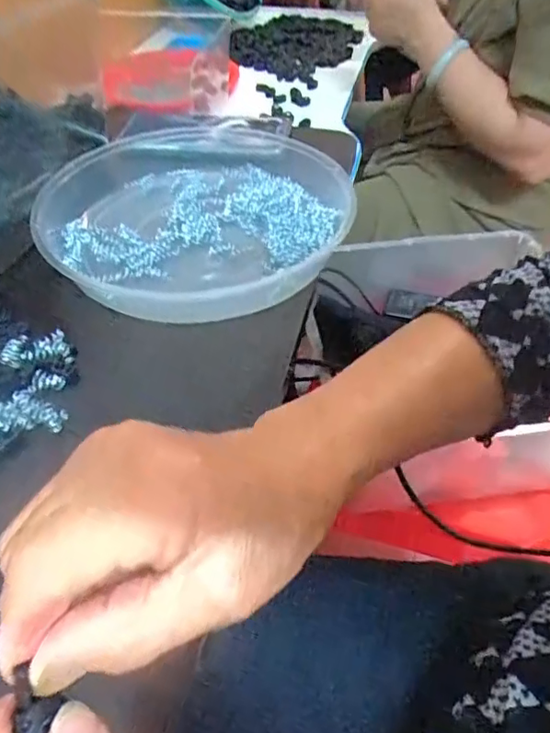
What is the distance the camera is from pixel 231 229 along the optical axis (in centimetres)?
44.0

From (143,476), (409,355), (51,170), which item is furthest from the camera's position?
(51,170)

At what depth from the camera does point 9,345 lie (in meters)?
0.343

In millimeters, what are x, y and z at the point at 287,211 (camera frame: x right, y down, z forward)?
(10, -125, 446)

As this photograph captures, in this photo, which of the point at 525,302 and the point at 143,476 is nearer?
the point at 143,476

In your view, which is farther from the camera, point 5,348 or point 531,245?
point 531,245

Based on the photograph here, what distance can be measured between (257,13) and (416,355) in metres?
1.144

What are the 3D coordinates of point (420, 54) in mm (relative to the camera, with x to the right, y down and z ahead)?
(220, -472, 836)

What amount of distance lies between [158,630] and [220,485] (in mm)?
43

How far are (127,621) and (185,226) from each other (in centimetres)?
34.0

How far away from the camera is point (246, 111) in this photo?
90.9 cm

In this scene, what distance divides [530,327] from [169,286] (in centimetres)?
24.0

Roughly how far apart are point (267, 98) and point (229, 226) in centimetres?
54.9

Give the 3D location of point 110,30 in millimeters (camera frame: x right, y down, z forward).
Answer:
(-223, -457, 753)

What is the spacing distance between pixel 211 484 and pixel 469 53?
749mm

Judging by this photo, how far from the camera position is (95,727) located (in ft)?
0.529

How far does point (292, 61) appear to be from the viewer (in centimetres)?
99.5

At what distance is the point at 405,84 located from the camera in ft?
3.796

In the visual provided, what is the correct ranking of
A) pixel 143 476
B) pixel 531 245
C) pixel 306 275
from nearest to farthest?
1. pixel 143 476
2. pixel 306 275
3. pixel 531 245

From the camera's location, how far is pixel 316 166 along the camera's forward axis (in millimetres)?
461

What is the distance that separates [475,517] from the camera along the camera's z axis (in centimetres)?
57.5

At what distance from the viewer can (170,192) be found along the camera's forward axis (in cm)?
49.4

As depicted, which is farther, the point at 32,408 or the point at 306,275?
the point at 306,275
